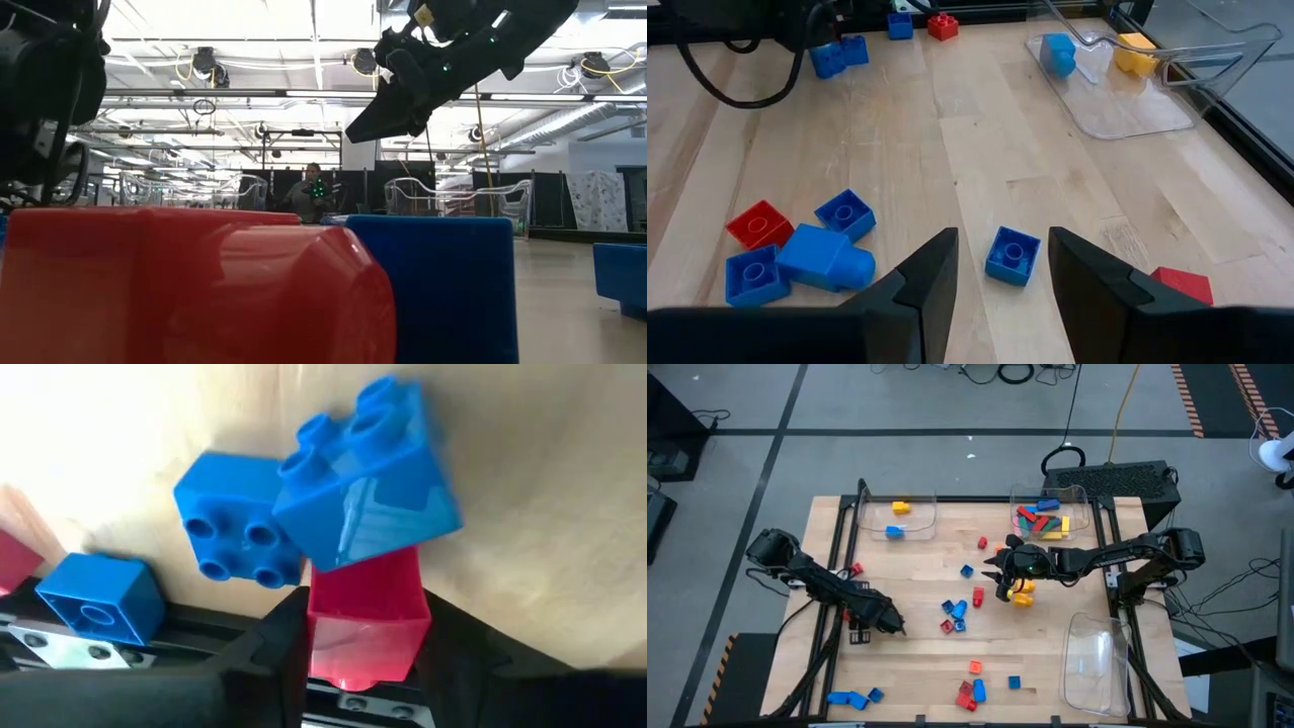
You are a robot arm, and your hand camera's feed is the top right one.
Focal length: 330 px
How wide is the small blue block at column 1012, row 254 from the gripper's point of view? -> roughly 3.3 centimetres
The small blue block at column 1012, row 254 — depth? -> roughly 24.2 centimetres
